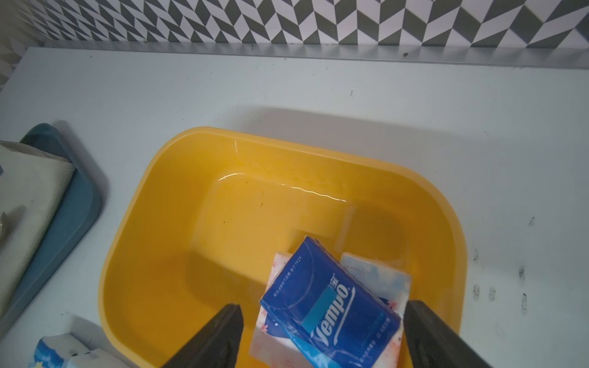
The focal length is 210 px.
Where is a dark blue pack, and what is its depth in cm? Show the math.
Location: (338, 323)
Endpoints: (297, 346), (357, 281)
Apparent size = sqrt((357 - 297)^2 + (346 - 281)^2) = 88 px
Physical size ≈ 5.4 cm
Depth = focal length * physical size / apparent size = 210 * 5.4 / 88 = 12.9 cm
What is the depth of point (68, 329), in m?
0.239
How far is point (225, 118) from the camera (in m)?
0.268
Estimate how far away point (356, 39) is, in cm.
22.6
